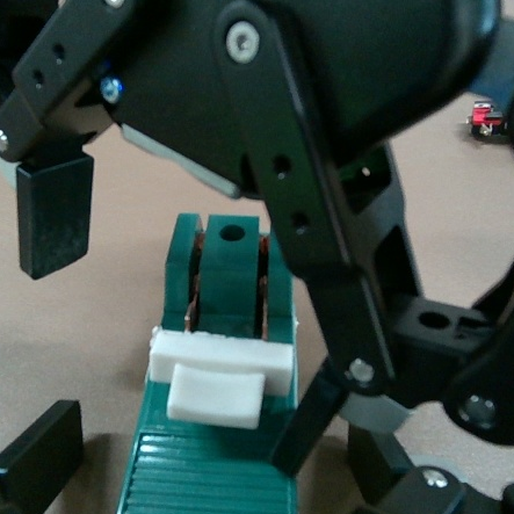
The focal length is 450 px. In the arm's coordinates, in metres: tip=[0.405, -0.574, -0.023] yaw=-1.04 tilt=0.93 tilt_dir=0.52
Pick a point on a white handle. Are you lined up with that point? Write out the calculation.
White handle: pixel (219, 378)
Where the gripper would land if it went straight down: (215, 425)
Error right in the picture ~ 0.005 m
Error up in the picture ~ -0.017 m, after correcting for the viewing angle (in raw pixels, the point is above the landing spot)
Picture right, in the arm's axes = (cos(yaw), sin(yaw)) = (cos(-1.04), sin(-1.04)) = (0.506, -0.862)
Picture up, in the arm's axes = (-sin(yaw), cos(yaw)) = (0.862, 0.506)
Move = error right * picture right + error up * picture up = 0.005 * (0.506, -0.862) + (-0.017) * (0.862, 0.506) = (-0.012, -0.013) m
Goal = tip + move = (0.405, -0.574) + (-0.012, -0.013) = (0.393, -0.587) m
Length of the move = sqrt((-0.012)**2 + (-0.013)**2) = 0.018 m
Lined up (within 0.02 m)? 0.018 < 0.02, so yes
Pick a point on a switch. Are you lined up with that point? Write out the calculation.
Switch: pixel (211, 483)
Where the gripper would land if it went straight down: (215, 425)
Error right in the picture ~ 0.002 m
Error up in the picture ~ -0.037 m
Picture right, in the arm's axes = (cos(yaw), sin(yaw)) = (cos(-1.04), sin(-1.04)) = (0.506, -0.862)
Picture up, in the arm's axes = (-sin(yaw), cos(yaw)) = (0.862, 0.506)
Move = error right * picture right + error up * picture up = 0.002 * (0.506, -0.862) + (-0.037) * (0.862, 0.506) = (-0.031, -0.020) m
Goal = tip + move = (0.405, -0.574) + (-0.031, -0.020) = (0.374, -0.594) m
Length of the move = sqrt((-0.031)**2 + (-0.020)**2) = 0.037 m
Lined up (within 0.02 m)? 0.037 >= 0.02, so no
